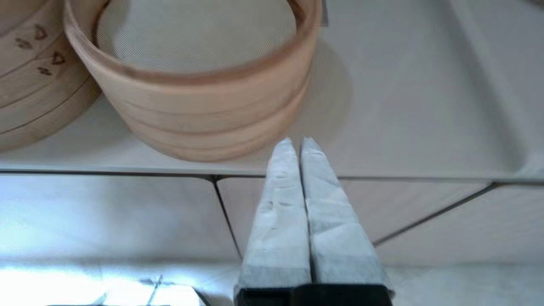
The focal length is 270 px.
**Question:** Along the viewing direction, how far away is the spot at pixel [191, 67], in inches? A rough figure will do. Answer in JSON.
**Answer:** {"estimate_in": 11}

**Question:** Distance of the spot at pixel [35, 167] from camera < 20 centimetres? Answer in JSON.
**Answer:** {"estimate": false}

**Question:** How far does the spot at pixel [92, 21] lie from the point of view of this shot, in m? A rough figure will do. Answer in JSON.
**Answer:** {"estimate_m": 0.28}

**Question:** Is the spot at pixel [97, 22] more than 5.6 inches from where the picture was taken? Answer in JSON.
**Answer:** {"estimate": true}

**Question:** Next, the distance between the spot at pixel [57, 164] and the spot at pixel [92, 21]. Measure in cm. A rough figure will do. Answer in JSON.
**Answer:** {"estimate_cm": 16}

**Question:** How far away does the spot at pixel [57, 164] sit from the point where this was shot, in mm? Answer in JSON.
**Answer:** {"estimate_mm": 304}

